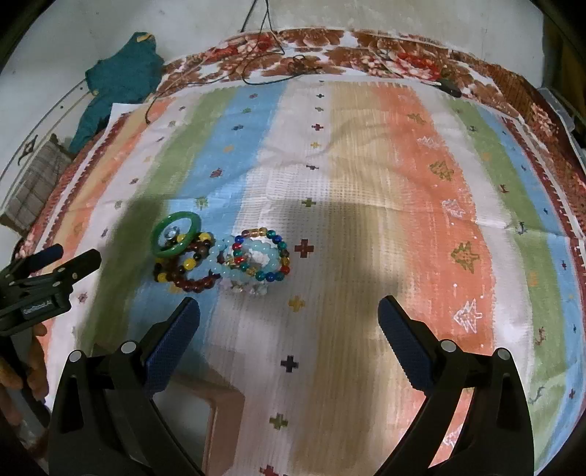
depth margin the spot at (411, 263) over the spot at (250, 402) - 4.8 centimeters
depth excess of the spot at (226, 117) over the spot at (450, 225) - 16.8 centimeters
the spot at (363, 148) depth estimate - 29.9 centimeters
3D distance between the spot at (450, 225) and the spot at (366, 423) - 23.5 centimeters
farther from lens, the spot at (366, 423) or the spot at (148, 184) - the spot at (148, 184)
